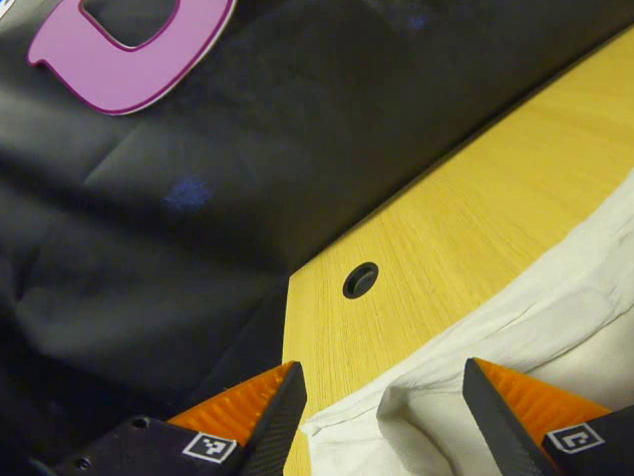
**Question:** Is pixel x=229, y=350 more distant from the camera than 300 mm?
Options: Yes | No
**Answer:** Yes

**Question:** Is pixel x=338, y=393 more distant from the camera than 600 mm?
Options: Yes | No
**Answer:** No

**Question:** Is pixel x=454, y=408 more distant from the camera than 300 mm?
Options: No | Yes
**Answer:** No

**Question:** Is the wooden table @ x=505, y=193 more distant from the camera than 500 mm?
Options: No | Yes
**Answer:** No

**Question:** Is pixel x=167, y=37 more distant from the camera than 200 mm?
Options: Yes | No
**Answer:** Yes

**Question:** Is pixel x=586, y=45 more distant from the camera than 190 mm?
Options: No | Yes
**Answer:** Yes

